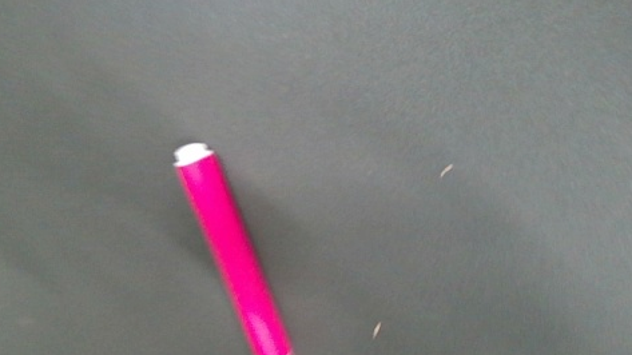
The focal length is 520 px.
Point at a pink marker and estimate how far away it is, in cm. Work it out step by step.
Location: (239, 280)
Endpoints: (228, 294), (266, 280)
Size in the image = sqrt((266 - 228)**2 + (294 - 280)**2) = 40 px
Physical size ~ 1.7 cm
Depth = focal length * physical size / size in the image = 520 * 1.7 / 40 = 22.1 cm
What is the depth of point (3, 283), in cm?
25.5
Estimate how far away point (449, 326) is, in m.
0.217
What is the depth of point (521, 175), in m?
0.192
